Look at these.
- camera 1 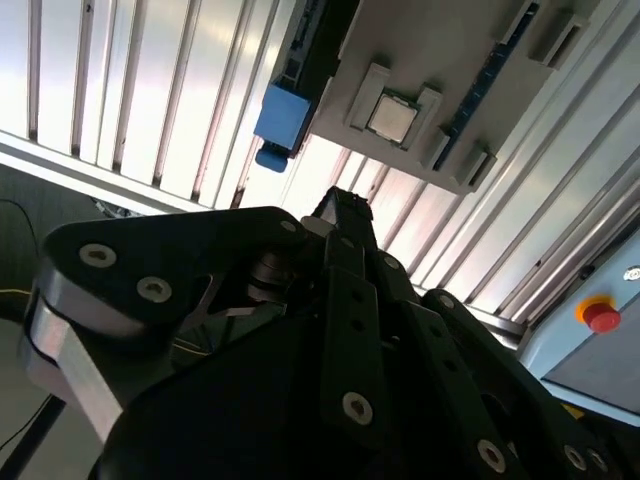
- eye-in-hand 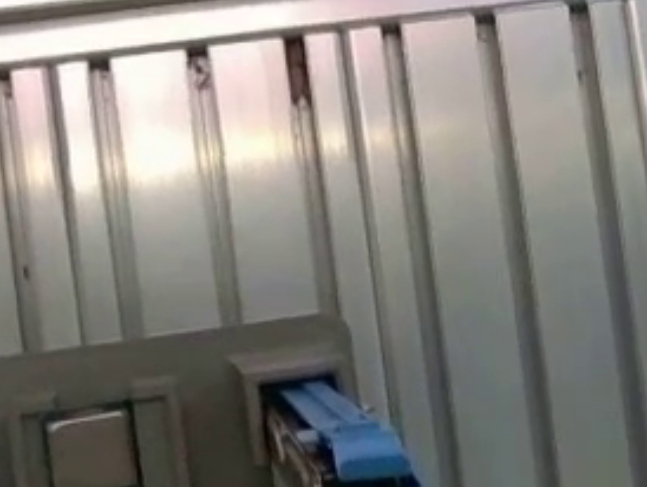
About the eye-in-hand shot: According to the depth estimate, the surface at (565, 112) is 402 mm from the camera.
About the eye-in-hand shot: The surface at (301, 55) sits 388 mm from the camera.
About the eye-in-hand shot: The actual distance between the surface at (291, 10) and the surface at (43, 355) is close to 170 mm.
